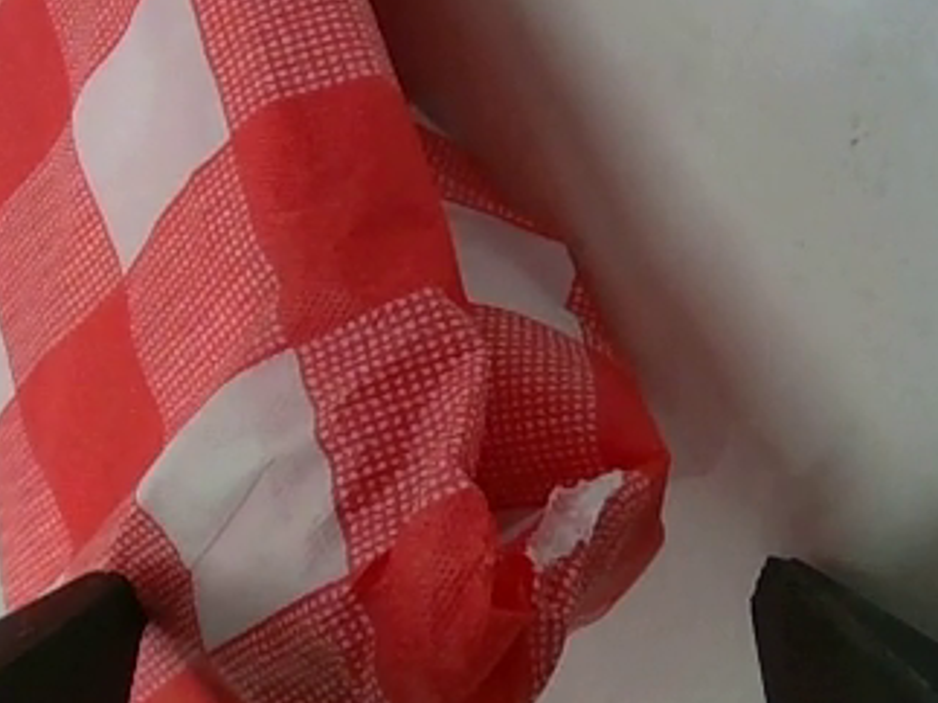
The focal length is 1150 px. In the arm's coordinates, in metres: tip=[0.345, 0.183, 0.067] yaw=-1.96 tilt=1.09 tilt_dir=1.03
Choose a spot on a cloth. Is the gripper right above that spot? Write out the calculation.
Cloth: pixel (300, 387)
Where the gripper would land: (444, 586)
Offset right in the image ~ -0.011 m
Offset up in the image ~ 0.030 m
Image right, in the arm's axes = (cos(yaw), sin(yaw)) = (cos(-1.96), sin(-1.96)) = (-0.379, -0.925)
Image up, in the arm's axes = (-sin(yaw), cos(yaw)) = (0.925, -0.379)
Move = offset right * image right + offset up * image up = -0.011 * (-0.379, -0.925) + 0.030 * (0.925, -0.379) = (0.032, -0.001) m
Goal = tip + move = (0.345, 0.183) + (0.032, -0.001) = (0.377, 0.182) m
Length of the move = sqrt(0.032**2 + (-0.001)**2) = 0.032 m
Lined up (within 0.02 m)? 0.032 >= 0.02, so no
